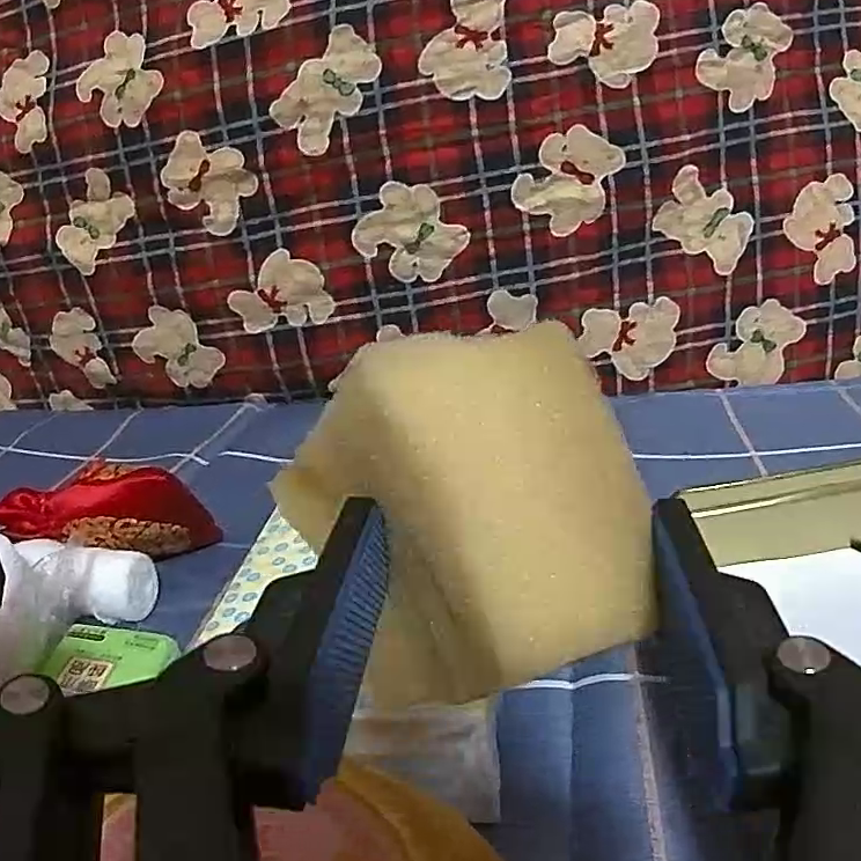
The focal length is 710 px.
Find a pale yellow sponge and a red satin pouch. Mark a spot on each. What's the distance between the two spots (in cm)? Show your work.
Pale yellow sponge: at (492, 457), depth ≈ 10.4 cm
Red satin pouch: at (107, 505), depth ≈ 27.1 cm
Offset across the image ≈ 18.4 cm
Depth offset = 27.1 - 10.4 = 16.7 cm
Distance = √(offset across the image² + depth offset²) = √(18.4² + 16.7²) = 24.8 cm
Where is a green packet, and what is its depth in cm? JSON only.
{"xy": [94, 656], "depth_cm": 20.5}
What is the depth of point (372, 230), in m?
0.47
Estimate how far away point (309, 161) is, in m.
0.45
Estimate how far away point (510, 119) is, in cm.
44.3
